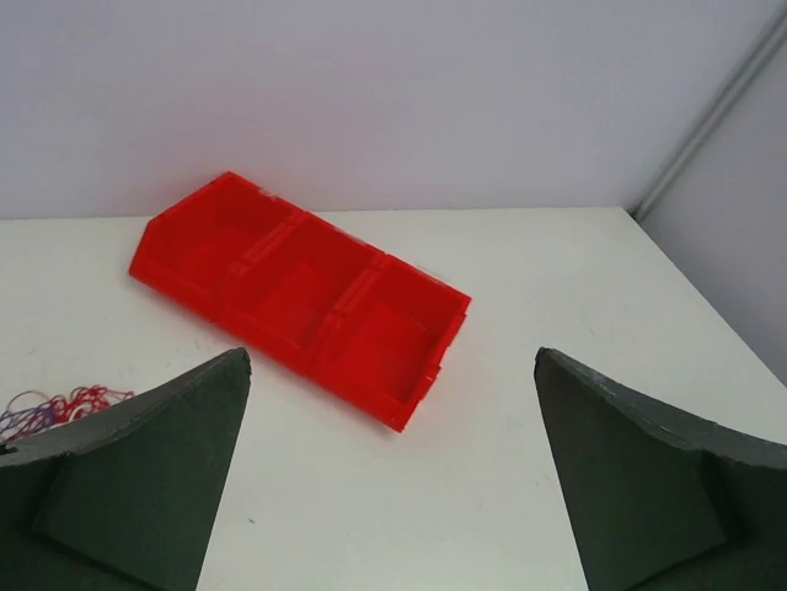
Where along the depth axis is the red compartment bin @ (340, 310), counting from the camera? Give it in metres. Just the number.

0.52

